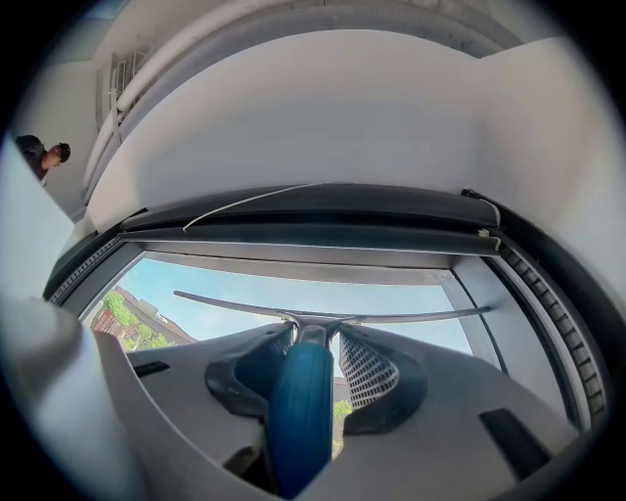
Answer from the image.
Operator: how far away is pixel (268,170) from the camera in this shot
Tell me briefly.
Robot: The camera is 22.5 cm from pixel (268,170).
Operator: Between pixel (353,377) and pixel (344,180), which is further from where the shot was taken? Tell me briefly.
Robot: Pixel (344,180) sits farther back.
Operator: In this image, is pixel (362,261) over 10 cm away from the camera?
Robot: Yes.
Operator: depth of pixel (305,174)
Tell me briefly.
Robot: It's about 22.2 cm away.
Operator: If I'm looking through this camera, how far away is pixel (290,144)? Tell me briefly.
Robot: Around 19.6 cm.
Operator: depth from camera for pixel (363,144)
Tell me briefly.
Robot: Close to 18.2 cm.
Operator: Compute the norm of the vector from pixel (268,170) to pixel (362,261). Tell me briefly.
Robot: That's roughly 21.1 cm.
